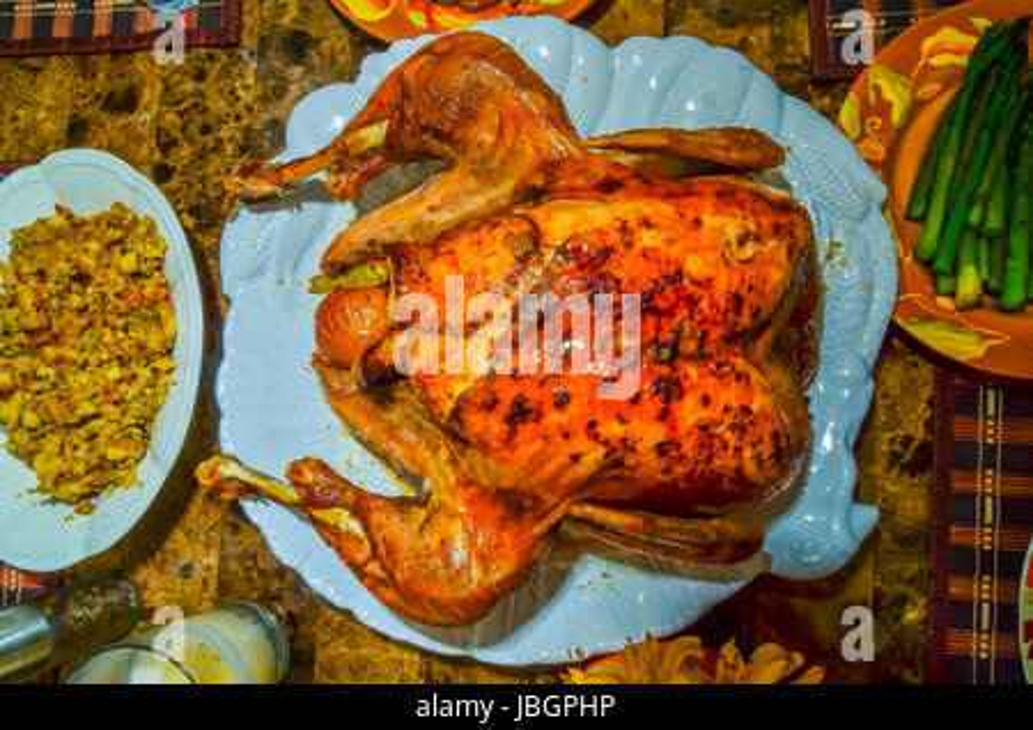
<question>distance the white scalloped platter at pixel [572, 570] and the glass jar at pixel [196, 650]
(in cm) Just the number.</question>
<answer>24</answer>
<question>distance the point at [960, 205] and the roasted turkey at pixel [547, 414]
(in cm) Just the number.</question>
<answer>32</answer>
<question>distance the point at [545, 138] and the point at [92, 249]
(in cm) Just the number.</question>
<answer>32</answer>
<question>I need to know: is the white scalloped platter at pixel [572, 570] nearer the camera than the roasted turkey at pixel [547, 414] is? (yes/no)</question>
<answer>no</answer>
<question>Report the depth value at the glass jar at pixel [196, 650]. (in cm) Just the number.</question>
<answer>82</answer>
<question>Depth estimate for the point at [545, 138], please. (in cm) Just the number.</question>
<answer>76</answer>
